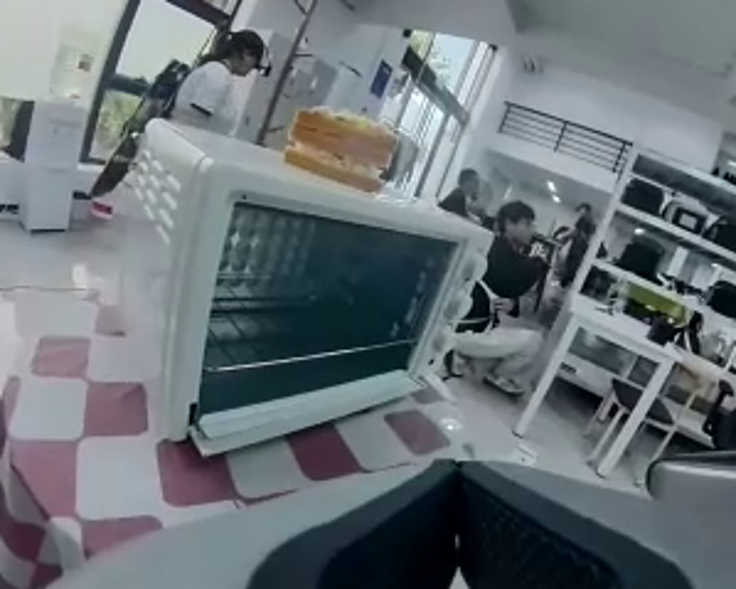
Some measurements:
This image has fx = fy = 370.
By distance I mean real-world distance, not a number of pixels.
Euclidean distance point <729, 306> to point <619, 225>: 100.6cm
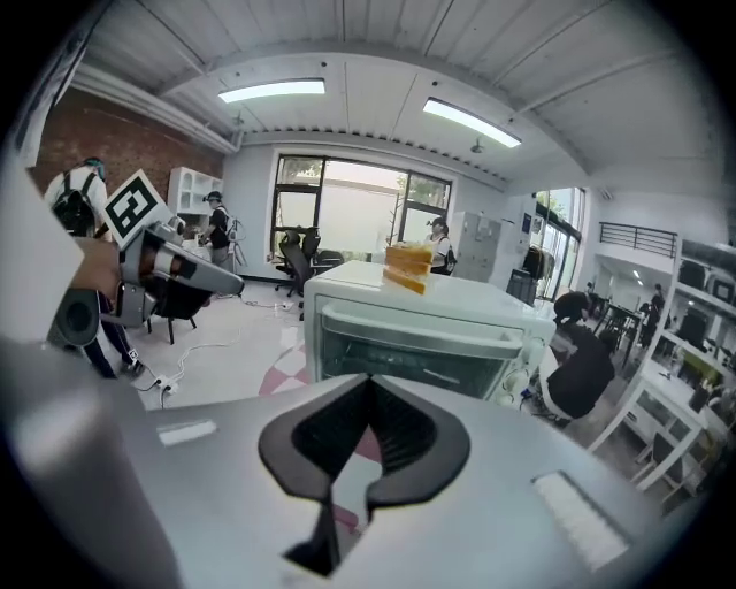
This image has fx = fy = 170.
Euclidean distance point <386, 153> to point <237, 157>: 284.9cm
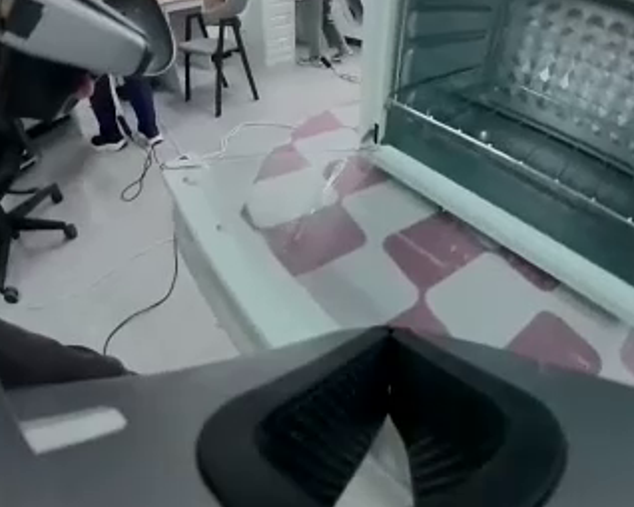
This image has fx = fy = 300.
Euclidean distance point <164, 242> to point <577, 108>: 138.5cm
